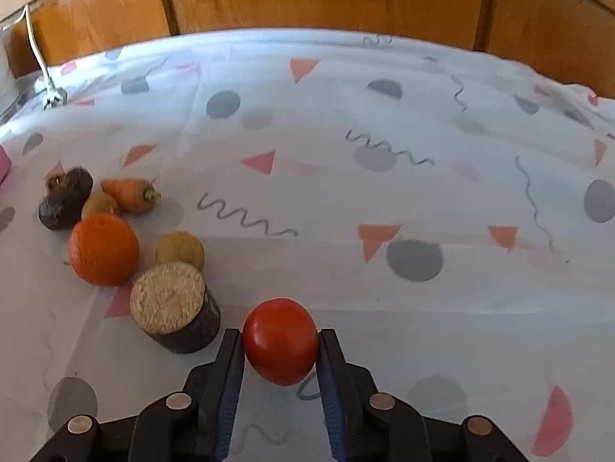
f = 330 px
**To carry something from the carrot over to the red tomato @ (278,335), which direction in the camera image does the arm travel, right or left?**
right

**A point one quarter of the way from the carrot toward the red tomato @ (278,335) lies on which side of the carrot, right or left?**
right

**Which of the red tomato @ (278,335) or the carrot could a straight wire from the camera reach only using the longer length?**
the carrot

**If y grows downward from the top of the photo, does the carrot have a bigger y than the red tomato @ (278,335)?**
no

**Suppose the carrot and the red tomato @ (278,335) traded spots. Would the carrot then be farther from the camera than the red tomato @ (278,335)?**
no

